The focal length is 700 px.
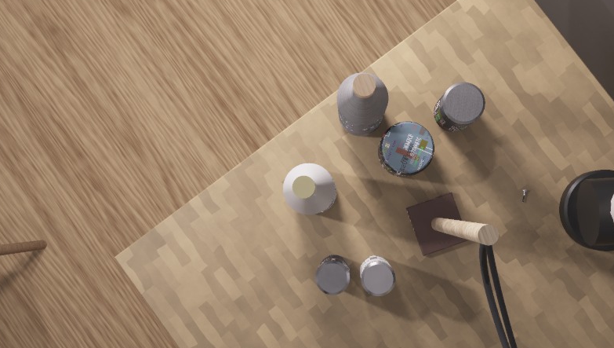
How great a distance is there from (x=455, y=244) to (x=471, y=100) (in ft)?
0.829

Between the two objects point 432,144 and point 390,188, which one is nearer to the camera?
point 432,144

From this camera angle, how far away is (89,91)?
2077mm

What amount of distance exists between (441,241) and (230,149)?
98.9 centimetres

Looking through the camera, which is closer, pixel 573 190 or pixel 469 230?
pixel 469 230

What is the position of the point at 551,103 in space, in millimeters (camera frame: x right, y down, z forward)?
(419, -121, 1198)

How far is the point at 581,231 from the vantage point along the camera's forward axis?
1.112m

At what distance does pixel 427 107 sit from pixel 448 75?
0.065 metres

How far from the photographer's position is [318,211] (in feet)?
3.362

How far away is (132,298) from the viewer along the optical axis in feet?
6.698

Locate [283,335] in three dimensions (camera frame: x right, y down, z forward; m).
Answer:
(-0.041, 0.279, 1.208)

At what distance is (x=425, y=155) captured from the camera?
110.9cm

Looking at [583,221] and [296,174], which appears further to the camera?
[583,221]

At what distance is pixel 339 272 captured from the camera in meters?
1.074

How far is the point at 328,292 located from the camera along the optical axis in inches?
42.30

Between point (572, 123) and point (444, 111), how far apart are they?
260 millimetres

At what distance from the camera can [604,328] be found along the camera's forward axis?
117.6 centimetres
